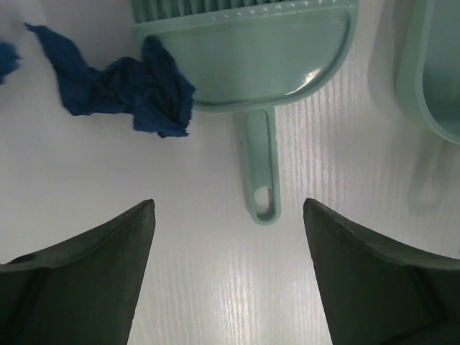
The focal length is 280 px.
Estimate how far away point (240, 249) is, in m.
0.207
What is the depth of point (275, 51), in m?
0.160
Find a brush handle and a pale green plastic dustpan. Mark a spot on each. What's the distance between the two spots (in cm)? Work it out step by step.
Brush handle: at (256, 126), depth ≈ 17.5 cm
Pale green plastic dustpan: at (253, 59), depth ≈ 16.1 cm
Difference in the image plane ≈ 3.6 cm
Depth difference = 17.5 - 16.1 = 1.4 cm
Straight-line distance = √(difference in the image plane² + depth difference²) = √(3.6² + 1.4²) = 3.9 cm
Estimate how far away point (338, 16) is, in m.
0.156
